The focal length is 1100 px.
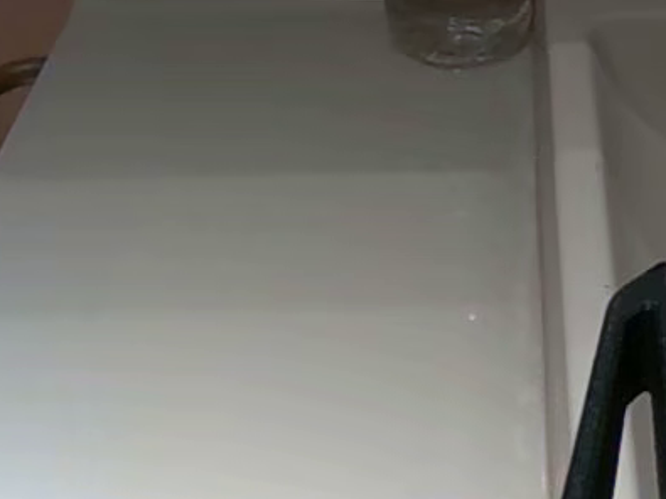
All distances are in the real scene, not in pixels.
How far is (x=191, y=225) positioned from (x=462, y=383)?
0.450 ft

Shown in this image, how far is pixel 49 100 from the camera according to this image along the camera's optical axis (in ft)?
1.717

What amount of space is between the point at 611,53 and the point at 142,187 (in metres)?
0.193

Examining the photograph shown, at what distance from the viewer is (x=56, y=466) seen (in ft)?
1.197

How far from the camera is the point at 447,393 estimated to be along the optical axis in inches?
14.21

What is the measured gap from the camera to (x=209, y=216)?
0.450 meters

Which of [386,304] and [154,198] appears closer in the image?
[386,304]

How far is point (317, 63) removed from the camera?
523 millimetres

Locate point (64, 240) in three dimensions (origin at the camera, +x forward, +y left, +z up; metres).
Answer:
(0.450, 0.097, 0.002)

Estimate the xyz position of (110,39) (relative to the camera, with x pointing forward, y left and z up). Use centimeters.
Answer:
(55.8, 9.8, 9.6)

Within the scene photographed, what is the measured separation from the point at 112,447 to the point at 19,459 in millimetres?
28

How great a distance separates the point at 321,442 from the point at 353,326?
0.171ft

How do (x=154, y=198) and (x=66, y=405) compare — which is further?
(x=154, y=198)

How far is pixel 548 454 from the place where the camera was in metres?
0.333

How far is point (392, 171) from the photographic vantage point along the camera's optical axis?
456 mm

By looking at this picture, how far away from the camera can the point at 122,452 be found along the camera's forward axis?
36.5 centimetres

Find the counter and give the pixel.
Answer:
[191,371]
